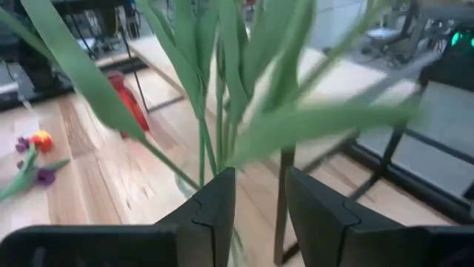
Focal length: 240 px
Q1. How far is the red vase at 115,78 from me, looking through this camera?
a. 233 millimeters
b. 712 millimeters
c. 1246 millimeters
d. 407 millimeters
A1. d. 407 millimeters

Q2. Tell me the horizontal and vertical moves to align the end effector with the red vase at 115,78.
a. 219 millimeters to the left / 2 millimeters up
b. 219 millimeters to the right / 2 millimeters up
A2. a. 219 millimeters to the left / 2 millimeters up

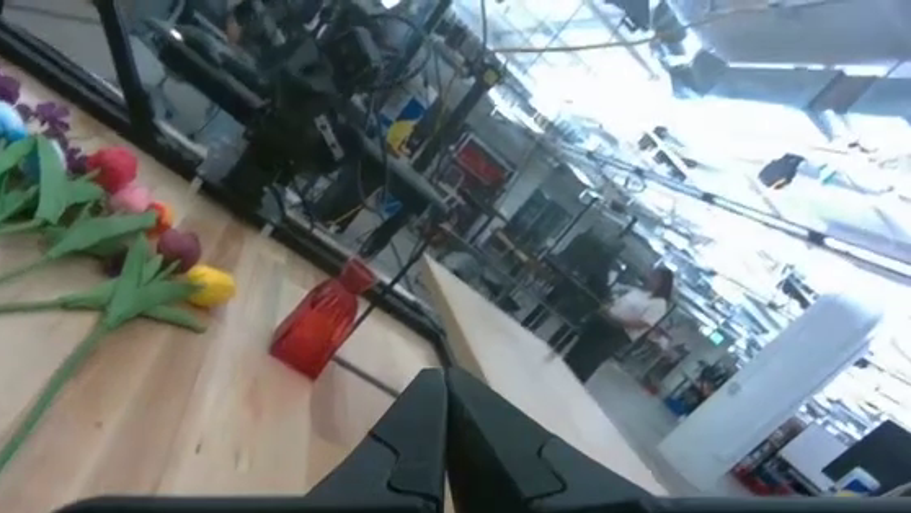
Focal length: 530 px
Q3. How far is the green leaf at 93,229 from me, looking through this camera?
a. 1532 millimeters
b. 3019 millimeters
c. 394 millimeters
d. 777 millimeters
A3. c. 394 millimeters

